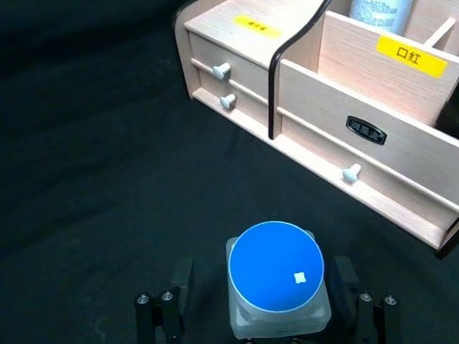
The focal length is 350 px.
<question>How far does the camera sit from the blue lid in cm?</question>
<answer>19.4 cm.</answer>
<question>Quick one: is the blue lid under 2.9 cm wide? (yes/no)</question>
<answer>No.</answer>
